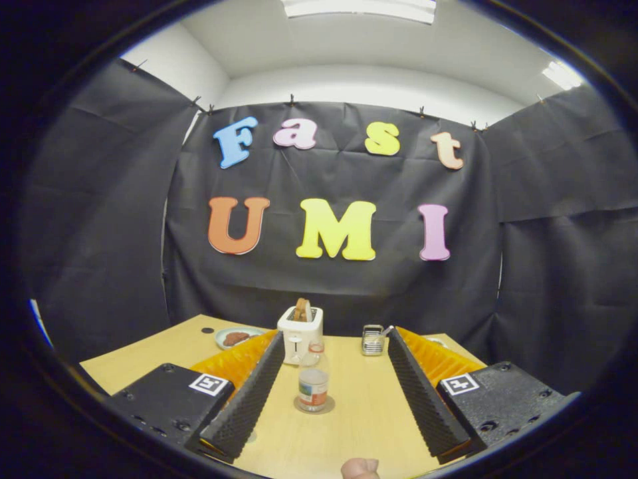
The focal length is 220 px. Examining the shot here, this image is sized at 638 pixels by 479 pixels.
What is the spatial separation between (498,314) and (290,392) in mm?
1091

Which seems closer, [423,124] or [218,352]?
[218,352]

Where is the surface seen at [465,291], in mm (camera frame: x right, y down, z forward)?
(714, 286, 867)

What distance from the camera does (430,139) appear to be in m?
1.01

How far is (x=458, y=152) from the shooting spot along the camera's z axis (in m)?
0.99

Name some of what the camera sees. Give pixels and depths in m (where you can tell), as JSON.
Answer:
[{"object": "small metal wire holder", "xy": [373, 340]}, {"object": "round coaster", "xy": [327, 406], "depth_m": 0.339}, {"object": "white toaster", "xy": [300, 334], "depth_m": 0.524}, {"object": "wooden table", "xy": [343, 426]}, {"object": "plate", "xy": [221, 339], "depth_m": 0.622}]

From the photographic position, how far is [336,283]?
90.0 cm

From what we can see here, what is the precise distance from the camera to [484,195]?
927 mm

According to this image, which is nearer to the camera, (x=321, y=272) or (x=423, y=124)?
(x=321, y=272)

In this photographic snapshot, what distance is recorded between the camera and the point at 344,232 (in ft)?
3.08

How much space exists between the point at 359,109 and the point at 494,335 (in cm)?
166.4

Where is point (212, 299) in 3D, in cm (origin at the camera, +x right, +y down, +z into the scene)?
(-51.7, 31.8, 92.1)

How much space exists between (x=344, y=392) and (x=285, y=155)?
1.12 meters

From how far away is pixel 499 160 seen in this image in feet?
2.84

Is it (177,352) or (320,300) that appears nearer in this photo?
(177,352)

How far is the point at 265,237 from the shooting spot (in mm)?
955

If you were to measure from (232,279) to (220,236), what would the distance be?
0.788 ft

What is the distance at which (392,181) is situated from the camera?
3.226 feet
